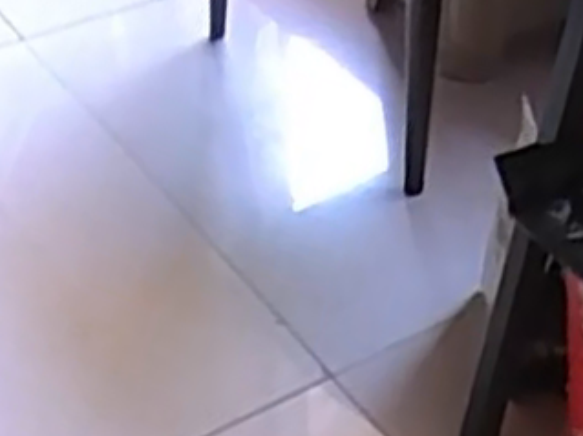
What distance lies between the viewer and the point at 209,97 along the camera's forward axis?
1.686 meters

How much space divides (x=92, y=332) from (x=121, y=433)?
149mm

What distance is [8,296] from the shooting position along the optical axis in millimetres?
1366

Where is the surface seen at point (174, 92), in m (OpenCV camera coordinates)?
(-0.158, -0.170, 1.704)

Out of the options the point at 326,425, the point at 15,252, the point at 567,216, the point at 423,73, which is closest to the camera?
the point at 567,216

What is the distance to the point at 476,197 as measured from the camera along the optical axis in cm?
139.1

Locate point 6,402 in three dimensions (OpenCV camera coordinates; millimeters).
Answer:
(-269, 173, 1221)

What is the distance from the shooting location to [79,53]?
181.7 centimetres

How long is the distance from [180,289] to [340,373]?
0.681 feet

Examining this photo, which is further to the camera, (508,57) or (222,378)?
(508,57)

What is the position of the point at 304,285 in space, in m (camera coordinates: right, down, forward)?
(0.013, 0.070, 1.329)

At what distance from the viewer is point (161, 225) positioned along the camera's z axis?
4.590 feet

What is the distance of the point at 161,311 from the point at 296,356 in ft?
0.498

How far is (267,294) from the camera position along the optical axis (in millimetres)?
1316

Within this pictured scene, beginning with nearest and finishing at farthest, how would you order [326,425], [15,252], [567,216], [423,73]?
[567,216] < [326,425] < [15,252] < [423,73]

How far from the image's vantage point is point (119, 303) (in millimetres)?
1313

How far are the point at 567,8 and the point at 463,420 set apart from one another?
0.630m

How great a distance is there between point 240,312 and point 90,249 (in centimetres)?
20.1

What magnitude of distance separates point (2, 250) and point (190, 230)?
0.702ft

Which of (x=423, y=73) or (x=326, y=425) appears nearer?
(x=326, y=425)

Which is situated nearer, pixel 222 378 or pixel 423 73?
pixel 222 378

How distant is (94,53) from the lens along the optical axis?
184.6 cm

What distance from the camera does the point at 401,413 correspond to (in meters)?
1.165
